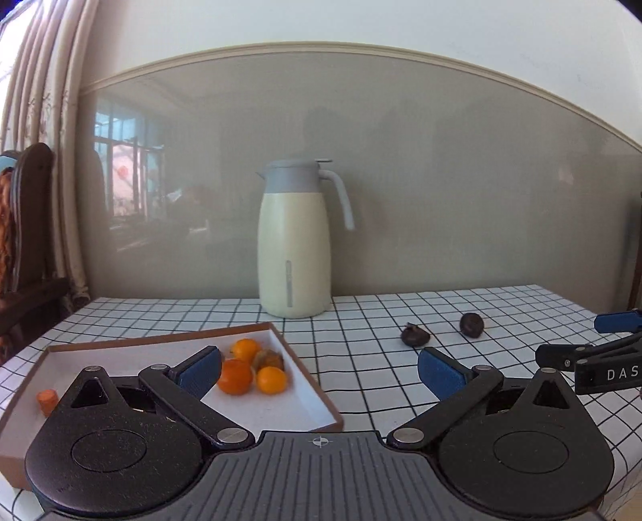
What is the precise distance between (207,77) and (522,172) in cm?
80.4

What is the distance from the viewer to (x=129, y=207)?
1.929 ft

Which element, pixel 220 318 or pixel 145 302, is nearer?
pixel 220 318

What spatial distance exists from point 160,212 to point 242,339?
410mm

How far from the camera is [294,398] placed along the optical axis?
1.007ft

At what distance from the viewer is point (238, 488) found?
44mm

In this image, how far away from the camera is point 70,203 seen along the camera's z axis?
53.4 centimetres

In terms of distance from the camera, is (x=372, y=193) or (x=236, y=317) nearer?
(x=236, y=317)

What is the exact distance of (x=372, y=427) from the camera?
26.7cm

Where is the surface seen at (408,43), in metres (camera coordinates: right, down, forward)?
(0.212, -0.561, 0.539)

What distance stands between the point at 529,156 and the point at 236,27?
2.648 ft

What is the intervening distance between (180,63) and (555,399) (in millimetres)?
798

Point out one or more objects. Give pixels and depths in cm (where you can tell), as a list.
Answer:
- grey lid (292,177): 47.6 cm
- shallow brown box (317,405): 26.0 cm
- wooden chair (24,241)

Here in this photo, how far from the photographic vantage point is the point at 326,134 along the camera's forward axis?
582mm

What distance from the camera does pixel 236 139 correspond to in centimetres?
57.2

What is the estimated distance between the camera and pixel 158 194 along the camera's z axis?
0.587 metres

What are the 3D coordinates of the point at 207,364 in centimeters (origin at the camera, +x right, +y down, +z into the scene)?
(-4.9, 3.8, 12.0)

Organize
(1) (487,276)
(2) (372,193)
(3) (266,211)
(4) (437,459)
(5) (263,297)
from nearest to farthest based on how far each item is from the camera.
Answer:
1. (4) (437,459)
2. (3) (266,211)
3. (5) (263,297)
4. (2) (372,193)
5. (1) (487,276)
